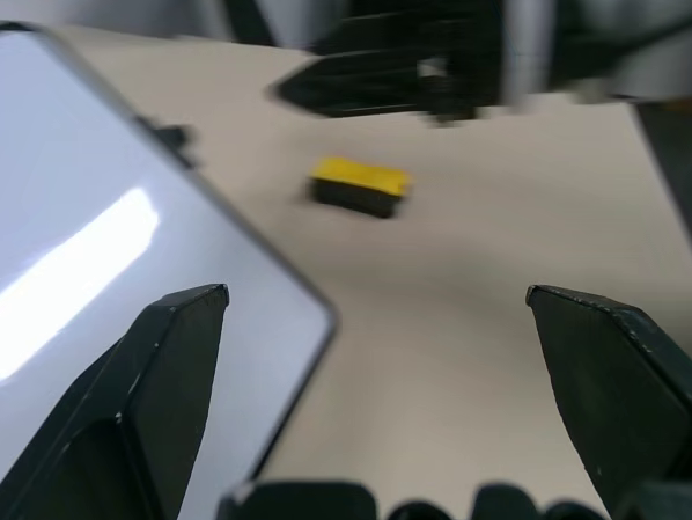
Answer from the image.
Seen from the camera, the yellow eraser at pixel <361, 181> lies at a depth of 0.334 metres.
Seen from the camera, pixel <185, 455> lies at a depth of 0.074 metres.
Seen from the camera, pixel <198, 322> lies at a depth of 0.084 metres.
Seen from the camera, pixel <630, 89> lies at a depth of 0.190 metres.
Seen from the camera, pixel <248, 239> lies at a depth of 0.230 metres.
Seen from the camera, pixel <653, 454> lies at a depth of 0.064 metres.
Looking at pixel <627, 424> and pixel <480, 71>, the one further back is pixel <480, 71>.
